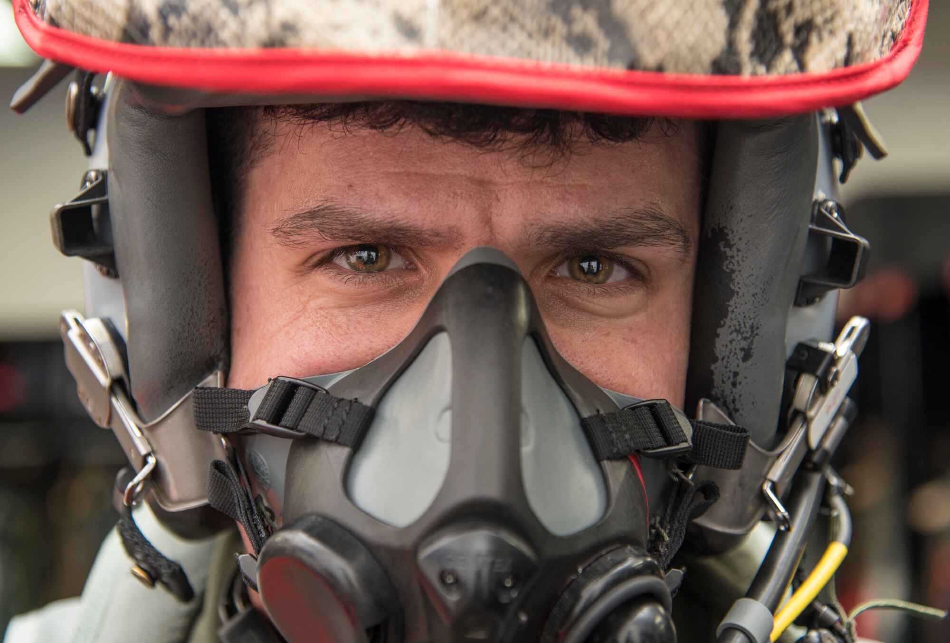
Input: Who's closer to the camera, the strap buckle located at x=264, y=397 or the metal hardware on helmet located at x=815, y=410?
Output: That would be the strap buckle.
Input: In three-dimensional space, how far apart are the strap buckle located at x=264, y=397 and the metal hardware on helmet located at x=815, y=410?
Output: That's roughly 17.1 cm.
